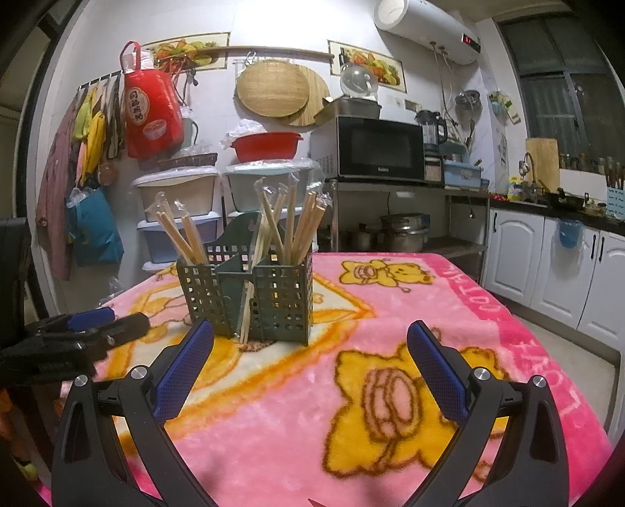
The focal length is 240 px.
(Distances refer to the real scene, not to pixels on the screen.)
straight-line distance the point at (x=276, y=426) to the point at (x=164, y=91) - 45.1 in
sensor-to-point at (x=200, y=250) distance - 10.6 in
further back: the point at (x=276, y=426) or the point at (x=390, y=250) - the point at (x=390, y=250)
nearer item, the point at (x=384, y=75) vs the point at (x=414, y=179) - the point at (x=414, y=179)
